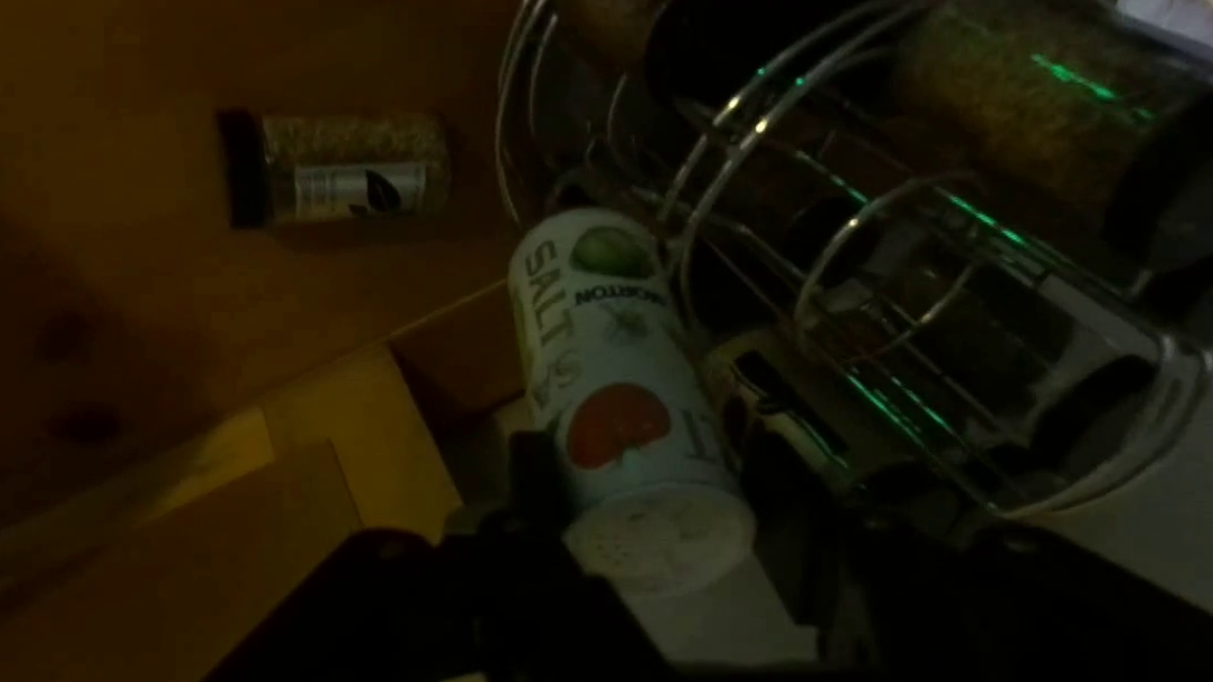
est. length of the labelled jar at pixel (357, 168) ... 8.9 cm
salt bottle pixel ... (603, 318)
